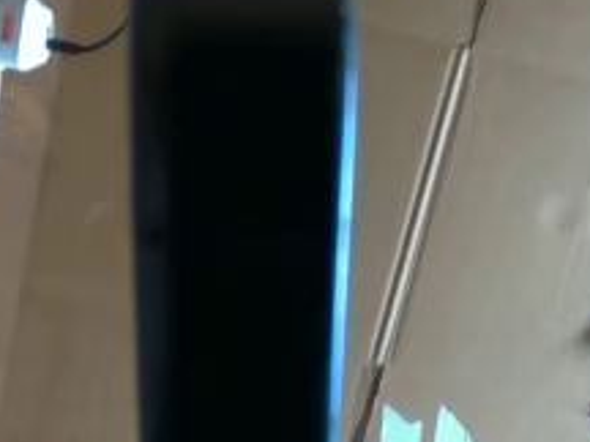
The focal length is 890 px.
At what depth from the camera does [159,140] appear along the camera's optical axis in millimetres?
50

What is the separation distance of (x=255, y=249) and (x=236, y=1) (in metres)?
0.014

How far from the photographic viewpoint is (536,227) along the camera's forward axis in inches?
41.52

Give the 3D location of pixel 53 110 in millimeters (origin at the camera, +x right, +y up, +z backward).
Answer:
(-269, 121, -990)

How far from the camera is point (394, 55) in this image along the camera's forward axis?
1.011 metres

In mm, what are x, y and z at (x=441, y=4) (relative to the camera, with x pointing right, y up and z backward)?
(156, 232, -1008)

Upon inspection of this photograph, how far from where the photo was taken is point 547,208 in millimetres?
1053

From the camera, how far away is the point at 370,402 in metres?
1.065

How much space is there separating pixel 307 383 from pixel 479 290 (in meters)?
1.029

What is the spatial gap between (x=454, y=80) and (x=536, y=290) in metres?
0.265

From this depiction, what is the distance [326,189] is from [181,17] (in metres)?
0.012

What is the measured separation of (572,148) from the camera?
104.6 cm

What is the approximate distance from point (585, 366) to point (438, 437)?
198 millimetres

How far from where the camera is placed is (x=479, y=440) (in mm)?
1084

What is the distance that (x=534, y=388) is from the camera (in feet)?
3.553

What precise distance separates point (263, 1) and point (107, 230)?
0.991 meters

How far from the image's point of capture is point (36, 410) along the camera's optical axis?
104.1cm

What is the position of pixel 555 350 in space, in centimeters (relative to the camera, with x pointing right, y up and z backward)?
(31.3, -15.8, -107.9)
